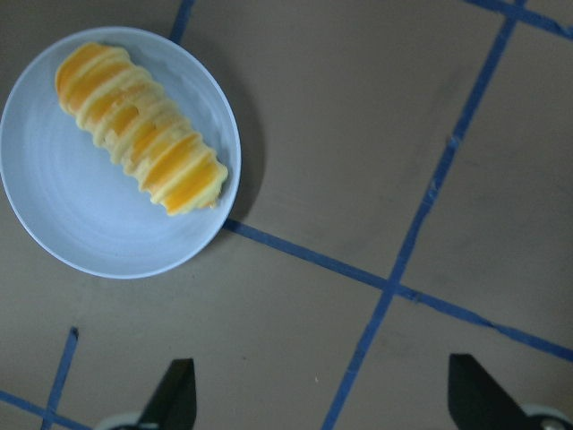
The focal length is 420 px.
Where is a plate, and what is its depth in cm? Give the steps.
Location: (74, 201)
Edges: (120, 27), (120, 278)
Size in pixels = 278 - 27 = 251 px
Actual size: about 19.8 cm
Distance = focal length * actual size / size in pixels = 420 * 19.8 / 251 = 33.1 cm
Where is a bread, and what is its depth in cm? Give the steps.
Location: (112, 96)
Edges: (71, 54), (213, 205)
Size in pixels = sqrt((213 - 71)^2 + (205 - 54)^2) = 207 px
Actual size: about 15.5 cm
Distance = focal length * actual size / size in pixels = 420 * 15.5 / 207 = 31.4 cm
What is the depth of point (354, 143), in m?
0.34
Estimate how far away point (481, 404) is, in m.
0.12
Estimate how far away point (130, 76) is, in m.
0.31
